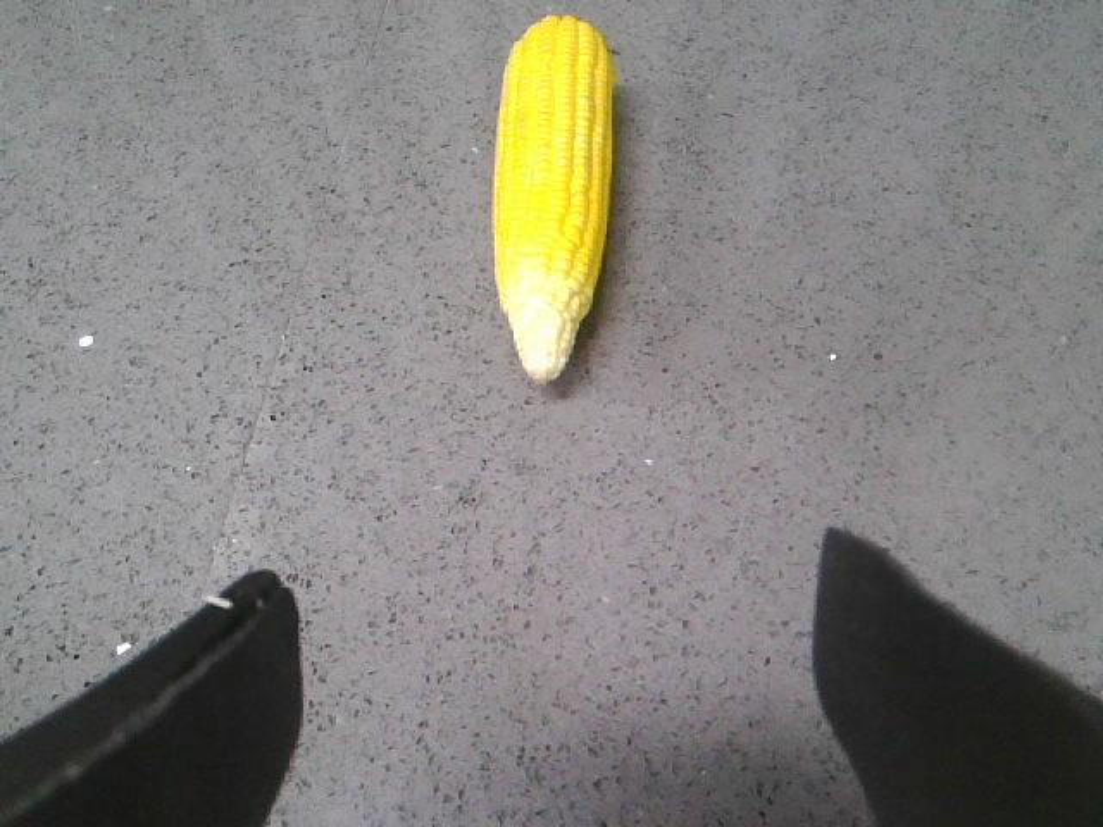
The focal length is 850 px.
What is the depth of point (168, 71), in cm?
44.2
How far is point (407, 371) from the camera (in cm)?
33.4
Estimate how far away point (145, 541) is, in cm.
29.6
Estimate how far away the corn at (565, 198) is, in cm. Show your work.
Physical size ≈ 4.5 cm
Endpoints: (495, 195), (607, 201)
Size in pixels = √((607 - 495)² + (201 - 195)²) = 112 px
Depth = focal length · physical size / size in pixels = 850 · 4.5 / 112 = 34.2 cm
